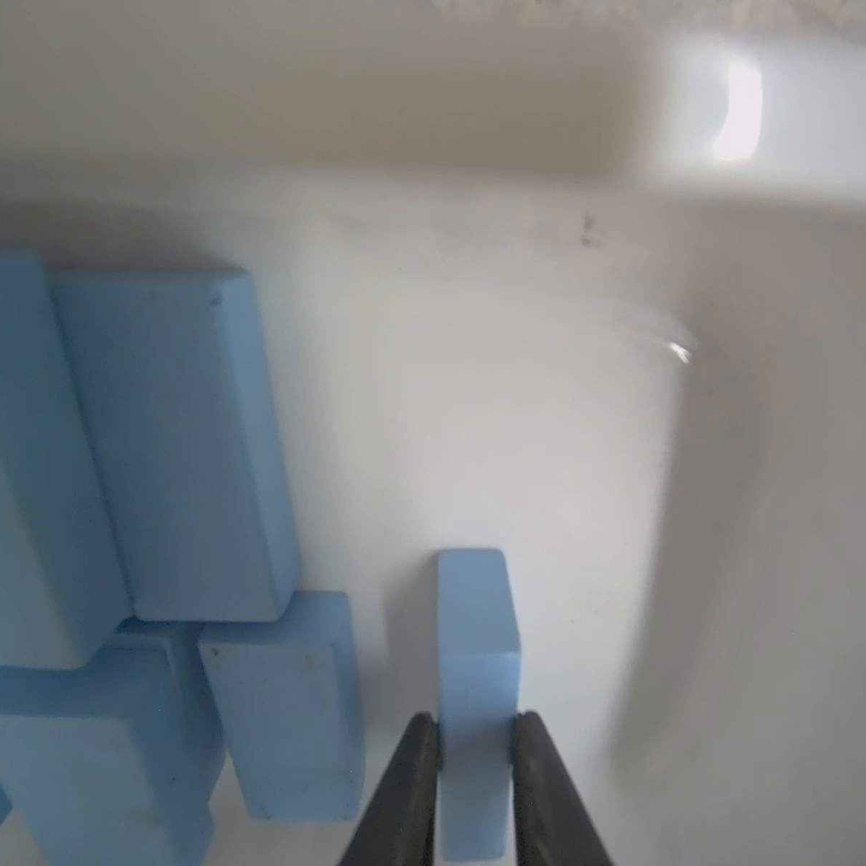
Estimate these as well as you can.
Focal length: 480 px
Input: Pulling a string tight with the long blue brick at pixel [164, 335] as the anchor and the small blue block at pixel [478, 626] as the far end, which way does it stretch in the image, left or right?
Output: right
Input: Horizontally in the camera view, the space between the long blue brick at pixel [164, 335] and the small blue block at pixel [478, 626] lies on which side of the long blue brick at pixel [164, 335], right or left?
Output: right
